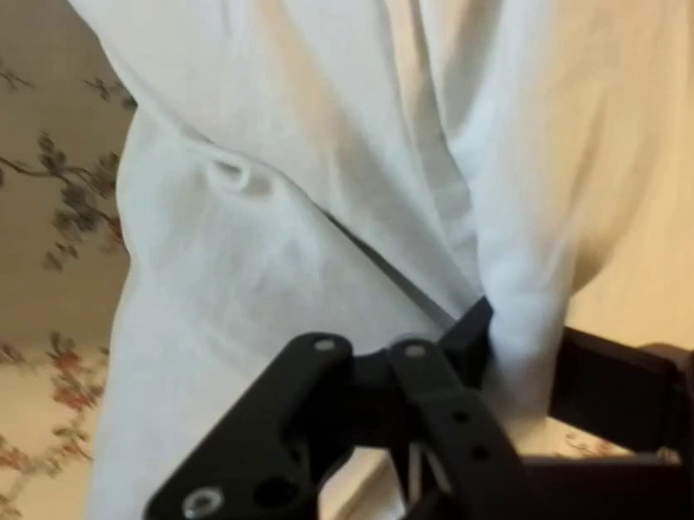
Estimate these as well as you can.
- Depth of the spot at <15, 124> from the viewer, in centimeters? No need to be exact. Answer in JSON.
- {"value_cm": 35}
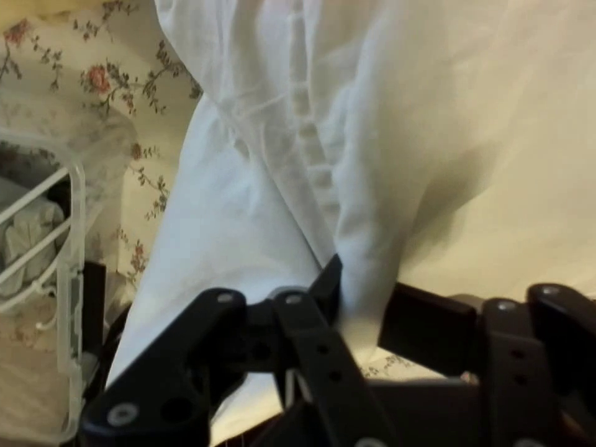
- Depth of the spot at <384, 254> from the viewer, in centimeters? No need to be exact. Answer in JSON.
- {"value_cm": 15}
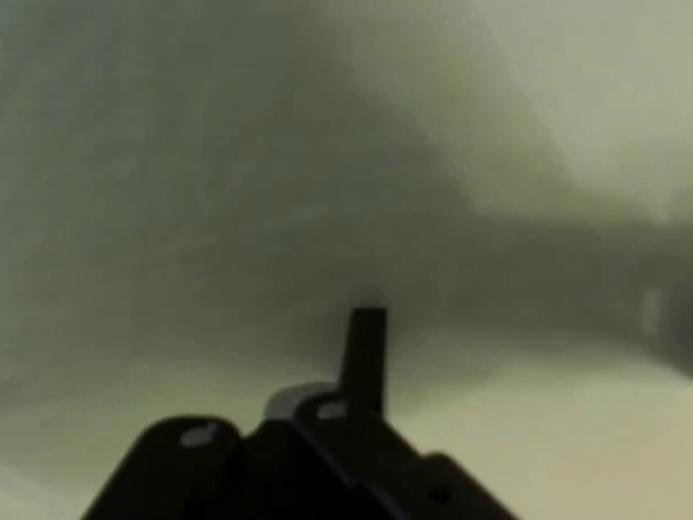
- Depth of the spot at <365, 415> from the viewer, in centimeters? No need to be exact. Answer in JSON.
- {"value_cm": 12}
